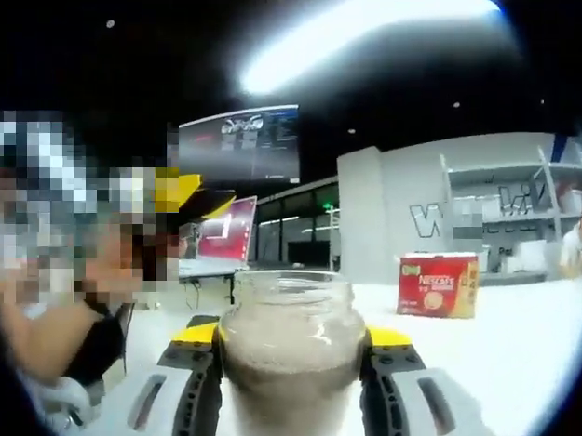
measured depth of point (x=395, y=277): 7.9 feet
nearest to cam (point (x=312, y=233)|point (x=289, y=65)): point (x=289, y=65)
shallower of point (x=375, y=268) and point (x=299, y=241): point (x=375, y=268)
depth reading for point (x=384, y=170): 9.0 feet
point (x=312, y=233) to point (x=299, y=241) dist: 1.2 feet
